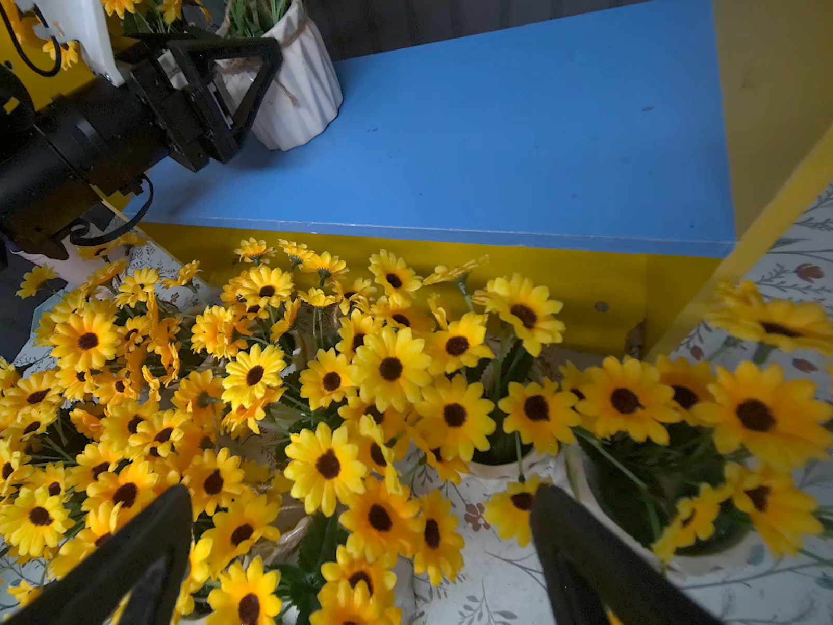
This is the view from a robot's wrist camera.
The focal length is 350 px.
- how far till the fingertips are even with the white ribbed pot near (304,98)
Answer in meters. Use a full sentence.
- Along the tool axis, the white ribbed pot near (304,98) sits beyond the tool tip by 0.270 m.
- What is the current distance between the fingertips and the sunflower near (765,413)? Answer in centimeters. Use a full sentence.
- The gap between the jaw tips and the sunflower near (765,413) is about 15.3 cm.
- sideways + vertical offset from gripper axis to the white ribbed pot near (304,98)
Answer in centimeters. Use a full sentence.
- To center the white ribbed pot near (304,98) on the tool axis, the gripper moves 5.5 cm to the left and 10.2 cm up.
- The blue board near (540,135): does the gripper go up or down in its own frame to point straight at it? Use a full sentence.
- In the tool frame, the vertical direction toward the blue board near (540,135) is up.
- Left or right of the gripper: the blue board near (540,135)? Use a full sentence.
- In this image, the blue board near (540,135) sits on the gripper's right.
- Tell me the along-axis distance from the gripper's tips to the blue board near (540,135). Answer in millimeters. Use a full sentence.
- Moving straight along its axis, the tool tip reaches the level of the blue board near (540,135) after 192 mm.
